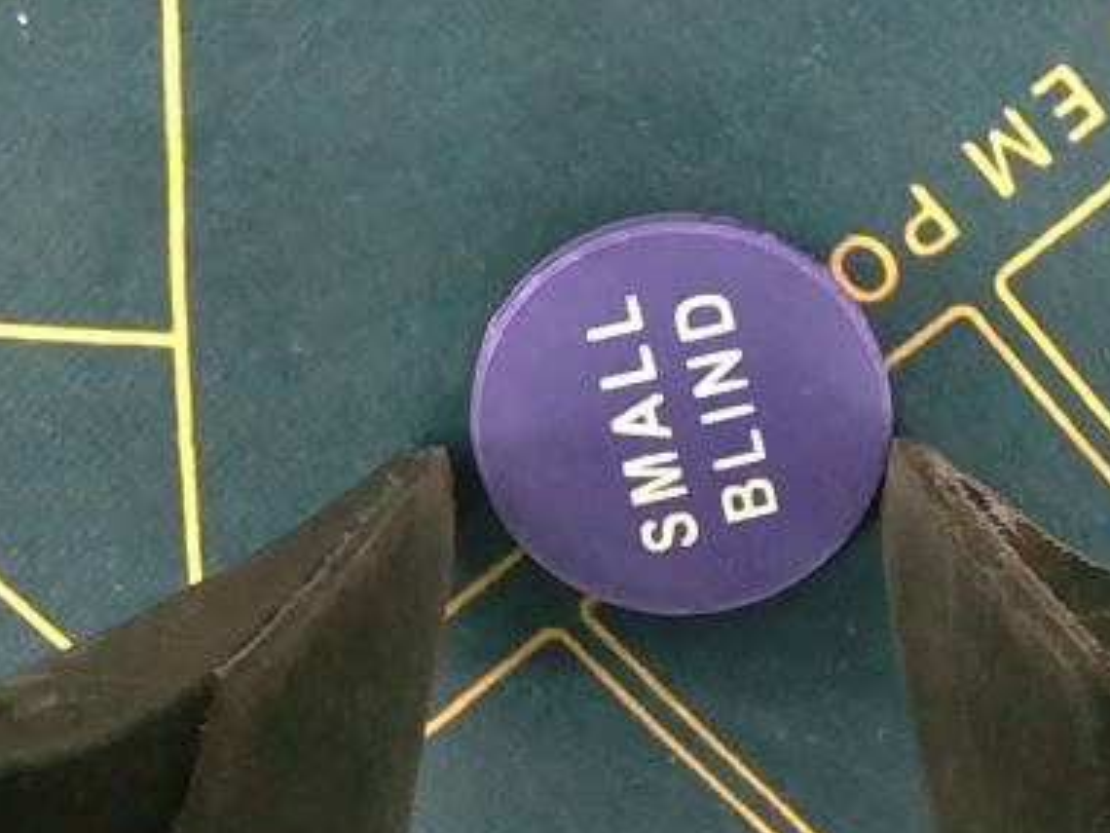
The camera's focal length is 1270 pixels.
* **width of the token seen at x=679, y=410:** 4.5 centimetres
